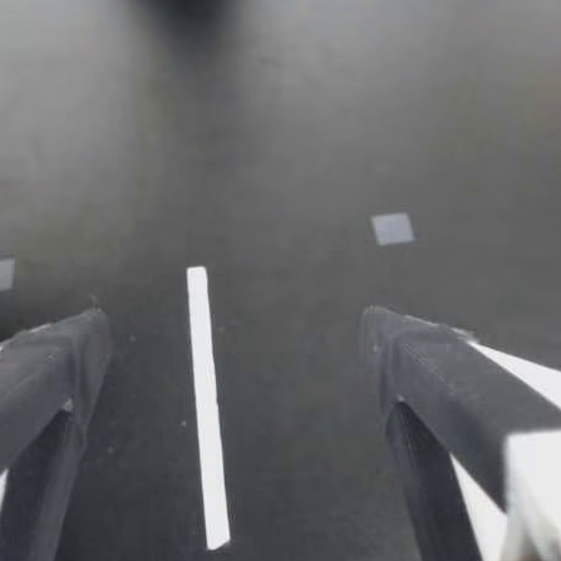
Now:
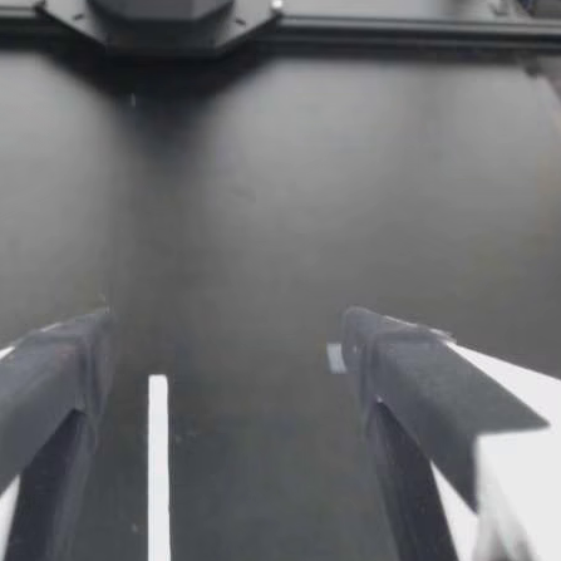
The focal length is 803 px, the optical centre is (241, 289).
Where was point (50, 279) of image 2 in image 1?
[79, 177]
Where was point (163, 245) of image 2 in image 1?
[193, 129]
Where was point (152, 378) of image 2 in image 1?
[191, 270]
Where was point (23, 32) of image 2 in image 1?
out of view
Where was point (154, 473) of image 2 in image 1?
[199, 367]
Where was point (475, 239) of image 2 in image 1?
[534, 85]
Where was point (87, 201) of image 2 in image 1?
[110, 91]
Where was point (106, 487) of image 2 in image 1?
[151, 385]
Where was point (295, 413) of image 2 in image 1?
[343, 293]
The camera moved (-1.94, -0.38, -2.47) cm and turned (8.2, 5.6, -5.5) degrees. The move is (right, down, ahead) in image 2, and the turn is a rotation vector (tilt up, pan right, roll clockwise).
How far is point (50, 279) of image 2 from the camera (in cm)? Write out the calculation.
Match in image 1: (79, 177)
Lens distortion: small
With the camera's turn undone = (79, 177) rotated by (-8.2, -5.6, 5.5) degrees = (4, 272)
Parallax in x = 4 - 50 = -46 px
Pixels from centre = 4 - 241 = -237 px
Depth = (focal length * move right - pixels from centre * move ahead) / parallax = (803 * (-1.94) - (-237) * (-2.47)) / (-46) = (-1557.82 - 585.39) / (-46) = -2143.21 / (-46) = 46.6 cm
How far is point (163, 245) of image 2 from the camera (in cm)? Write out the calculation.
Match in image 1: (193, 129)
Lens distortion: small
With the camera's turn undone = (193, 129) rotated by (-8.2, -5.6, 5.5) degrees = (125, 237)
Parallax in x = 125 - 163 = -38 px
Pixels from centre = 125 - 241 = -116 px
Depth = (focal length * move right - pixels from centre * move ahead) / parallax = (803 * (-1.94) - (-116) * (-2.47)) / (-38) = (-1557.82 - 286.52) / (-38) = -1844.34 / (-38) = 48.5 cm
